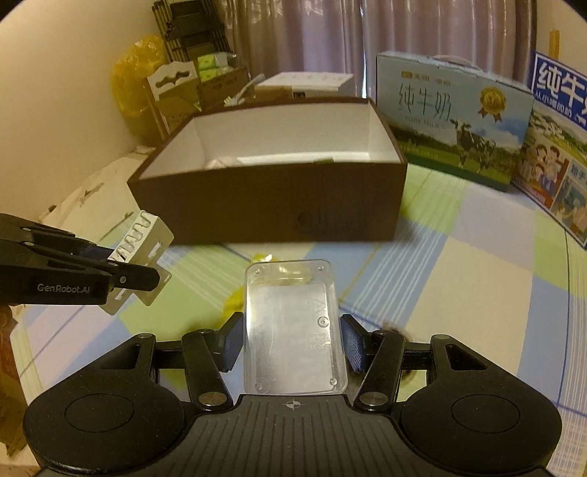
**Question:** Determine the distance from point (x=250, y=210) to point (x=267, y=332). [cm]
**Answer:** Roughly 21.7 centimeters.

**Question:** How far does the camera sit from point (x=266, y=28)? [cm]
**Answer:** Roughly 126.0 centimeters.

**Question:** Taking 68 centimeters as the threshold, is point (x=184, y=85) beyond it from the camera? True or false?
**Answer:** True.

**Question:** Estimate depth: point (x=267, y=332). [cm]
**Answer:** Roughly 13.0 centimeters.

**Question:** Point (x=87, y=393) is less than 10 centimeters from camera, true? True or false?
**Answer:** True.

